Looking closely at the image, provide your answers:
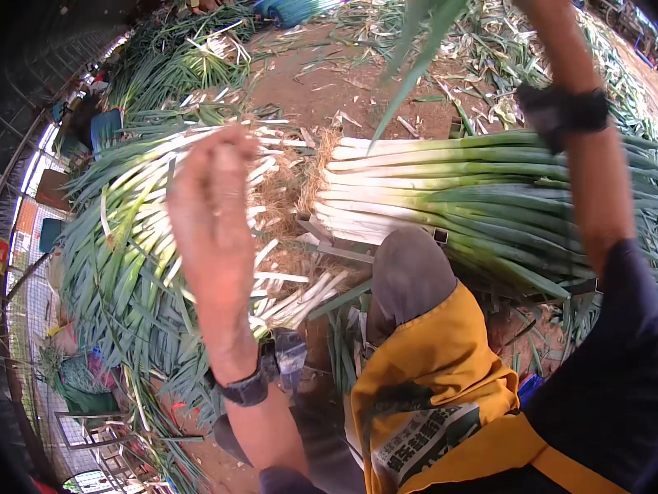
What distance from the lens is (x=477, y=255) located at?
1.420 feet

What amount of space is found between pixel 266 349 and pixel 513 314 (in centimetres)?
83.0

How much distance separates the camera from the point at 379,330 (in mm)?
718

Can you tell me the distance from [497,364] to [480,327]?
0.130m

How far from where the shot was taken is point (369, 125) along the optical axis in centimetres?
101.6

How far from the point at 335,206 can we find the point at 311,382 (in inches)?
24.87

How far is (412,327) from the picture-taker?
37.4cm

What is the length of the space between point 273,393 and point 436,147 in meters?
0.528

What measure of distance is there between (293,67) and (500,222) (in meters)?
1.486

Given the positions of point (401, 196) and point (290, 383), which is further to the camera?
point (401, 196)

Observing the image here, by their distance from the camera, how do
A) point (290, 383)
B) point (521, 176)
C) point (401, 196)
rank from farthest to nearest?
point (401, 196) > point (521, 176) > point (290, 383)

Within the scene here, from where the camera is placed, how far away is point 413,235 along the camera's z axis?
0.374 m

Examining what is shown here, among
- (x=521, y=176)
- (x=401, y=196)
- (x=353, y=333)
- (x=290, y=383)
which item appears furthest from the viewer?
(x=353, y=333)

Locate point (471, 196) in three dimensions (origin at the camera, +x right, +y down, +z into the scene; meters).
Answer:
(0.252, -0.091, 0.395)

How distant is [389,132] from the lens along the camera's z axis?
3.209ft

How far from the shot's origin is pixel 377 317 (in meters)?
0.720

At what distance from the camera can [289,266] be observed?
0.882 m

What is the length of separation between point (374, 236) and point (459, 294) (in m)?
0.281

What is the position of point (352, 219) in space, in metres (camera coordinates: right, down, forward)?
(0.054, -0.063, 0.580)

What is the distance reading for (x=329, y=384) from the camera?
0.819m

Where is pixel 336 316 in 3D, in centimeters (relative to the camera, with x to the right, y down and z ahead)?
(2.4, 23.5, 84.5)

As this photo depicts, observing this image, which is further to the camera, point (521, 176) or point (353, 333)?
point (353, 333)
